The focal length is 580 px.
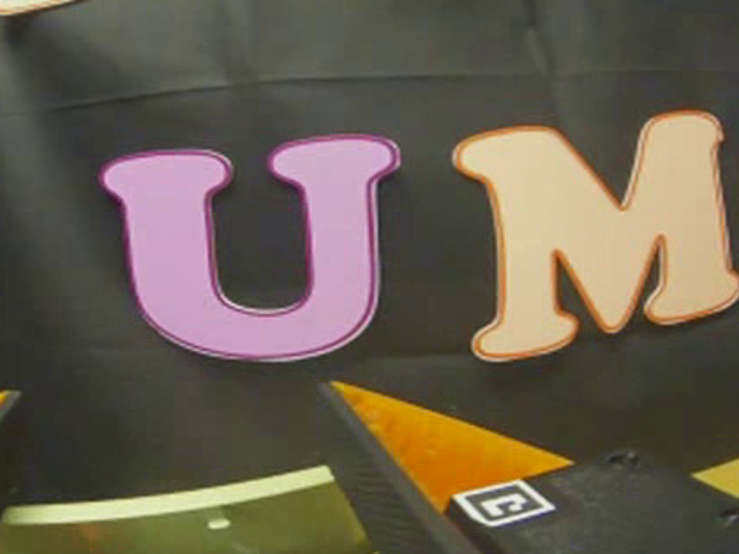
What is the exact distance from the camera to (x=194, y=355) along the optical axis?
603 millimetres

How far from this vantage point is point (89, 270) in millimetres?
576

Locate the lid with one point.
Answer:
(194,533)

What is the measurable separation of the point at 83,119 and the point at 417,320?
0.452m

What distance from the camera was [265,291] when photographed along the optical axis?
586 mm

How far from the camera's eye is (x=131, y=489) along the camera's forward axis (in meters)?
0.655

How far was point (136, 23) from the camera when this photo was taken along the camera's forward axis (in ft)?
1.773

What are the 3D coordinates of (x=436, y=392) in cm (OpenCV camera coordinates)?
(8.2, 14.7, 61.7)

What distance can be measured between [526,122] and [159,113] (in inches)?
15.85

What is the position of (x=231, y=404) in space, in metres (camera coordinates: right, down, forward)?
(-0.149, 0.172, 0.620)

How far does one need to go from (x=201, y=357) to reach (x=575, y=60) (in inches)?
22.42

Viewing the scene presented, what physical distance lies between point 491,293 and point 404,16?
35.1cm

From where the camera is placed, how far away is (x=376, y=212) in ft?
1.847

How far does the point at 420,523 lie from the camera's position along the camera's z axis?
9.1 centimetres

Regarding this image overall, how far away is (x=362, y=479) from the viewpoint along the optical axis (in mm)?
121
